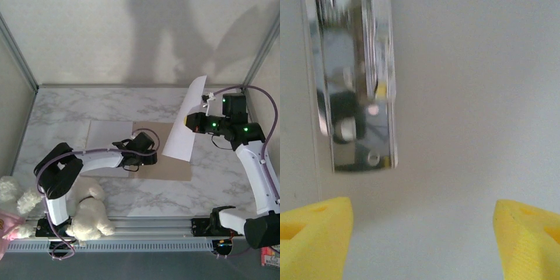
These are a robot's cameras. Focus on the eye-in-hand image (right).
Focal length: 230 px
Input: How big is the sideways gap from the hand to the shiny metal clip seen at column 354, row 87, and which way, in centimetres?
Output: It's 3.3 cm to the left.
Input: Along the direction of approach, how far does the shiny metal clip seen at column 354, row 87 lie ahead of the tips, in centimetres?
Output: Estimated 3.6 cm.
